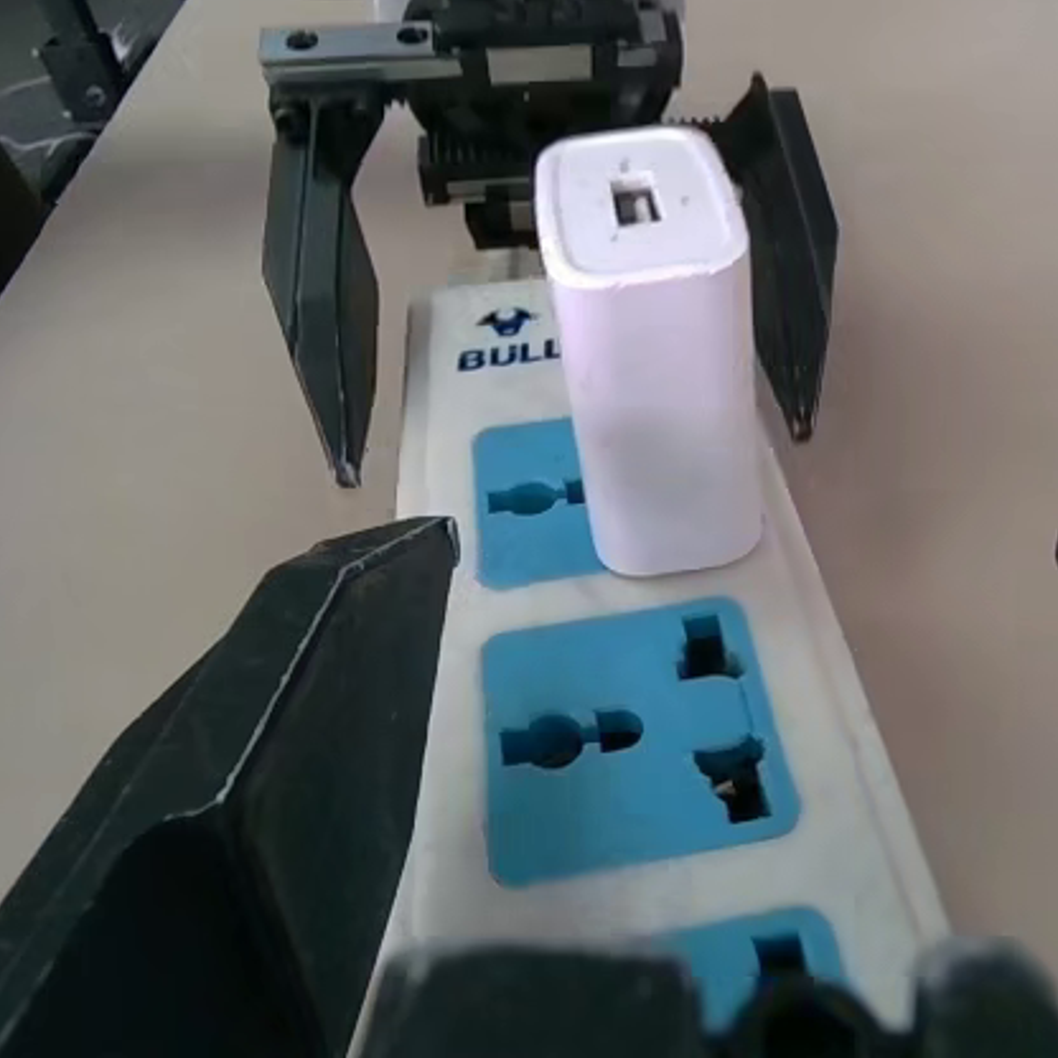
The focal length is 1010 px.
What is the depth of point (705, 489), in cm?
12.8
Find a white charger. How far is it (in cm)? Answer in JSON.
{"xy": [647, 347], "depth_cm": 11.8}
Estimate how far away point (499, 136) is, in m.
0.19
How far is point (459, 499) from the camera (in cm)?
14.8
